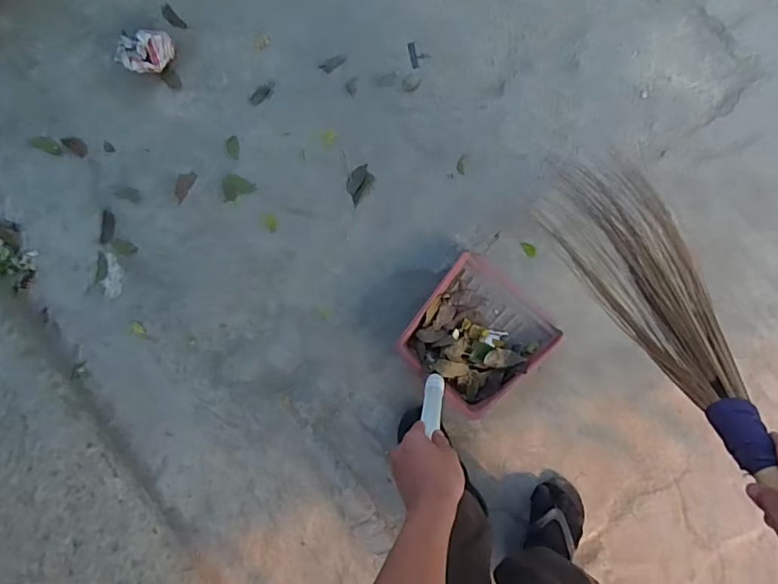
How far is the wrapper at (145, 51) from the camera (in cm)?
112.9
